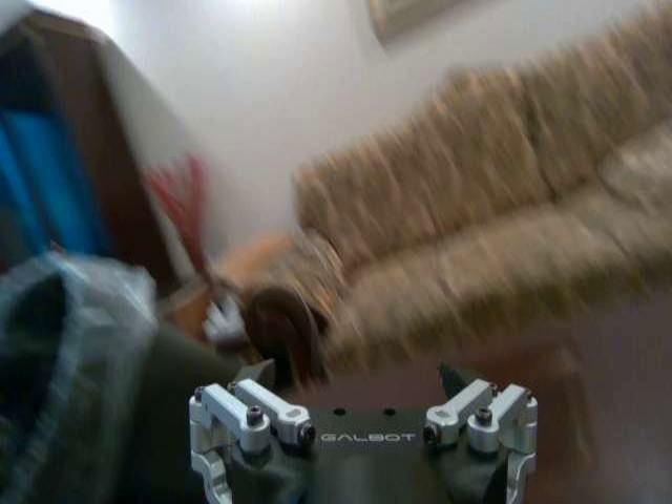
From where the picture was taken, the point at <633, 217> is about 1.24 m away.
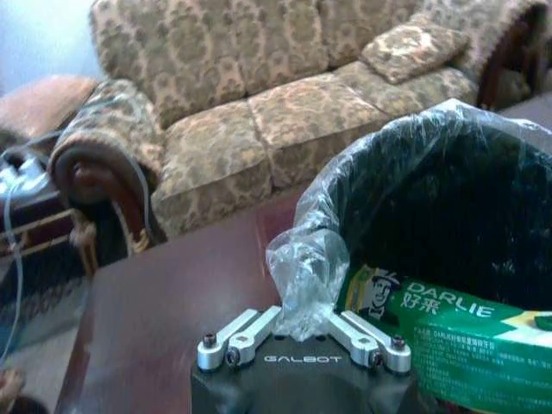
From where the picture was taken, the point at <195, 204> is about 1.27 m away.
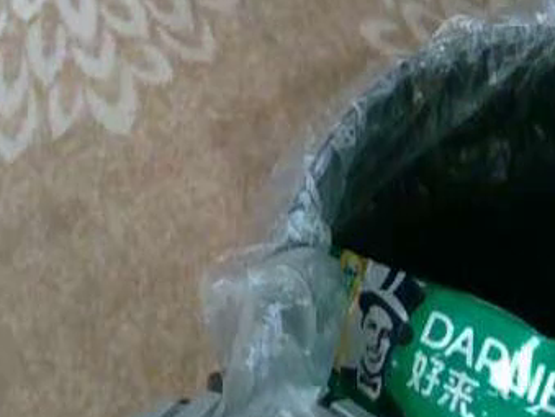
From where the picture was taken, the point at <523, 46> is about 0.22 m away.
